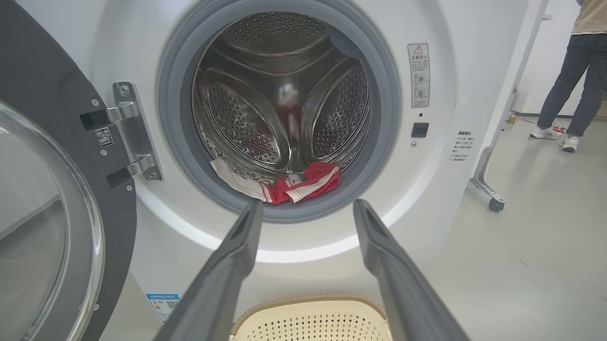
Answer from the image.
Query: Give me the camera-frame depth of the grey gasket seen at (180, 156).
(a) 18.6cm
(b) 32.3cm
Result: b
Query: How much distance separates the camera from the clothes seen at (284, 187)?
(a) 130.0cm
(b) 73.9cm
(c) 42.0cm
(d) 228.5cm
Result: c
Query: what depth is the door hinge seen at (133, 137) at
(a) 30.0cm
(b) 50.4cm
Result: a
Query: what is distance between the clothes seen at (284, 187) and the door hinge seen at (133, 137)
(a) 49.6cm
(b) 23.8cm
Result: b
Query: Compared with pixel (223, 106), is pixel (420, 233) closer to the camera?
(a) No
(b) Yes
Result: b
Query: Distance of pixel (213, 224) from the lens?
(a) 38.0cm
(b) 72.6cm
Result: a
